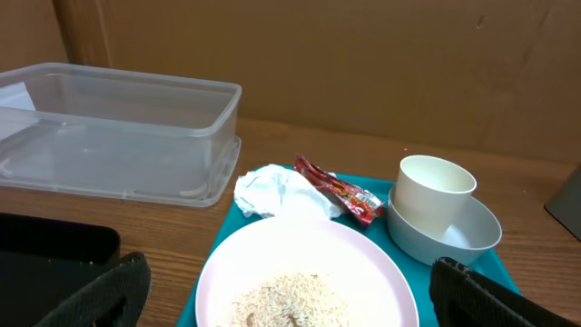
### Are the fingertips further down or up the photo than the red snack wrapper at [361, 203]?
Down.

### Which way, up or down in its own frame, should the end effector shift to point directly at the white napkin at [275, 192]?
Down.

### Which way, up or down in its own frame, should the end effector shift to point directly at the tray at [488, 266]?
Down.

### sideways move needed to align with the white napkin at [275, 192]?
Left 0.8 in.

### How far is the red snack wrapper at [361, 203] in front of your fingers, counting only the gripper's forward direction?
About 8.7 in.

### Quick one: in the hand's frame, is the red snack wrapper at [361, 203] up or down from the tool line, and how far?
Down 4.8 in.

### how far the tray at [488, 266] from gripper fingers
About 12.4 in.

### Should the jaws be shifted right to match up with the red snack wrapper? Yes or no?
Yes.

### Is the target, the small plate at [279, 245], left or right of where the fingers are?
Left.

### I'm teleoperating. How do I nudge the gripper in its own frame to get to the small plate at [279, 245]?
Left 0.5 in; down 5.1 in; forward 6.2 in.

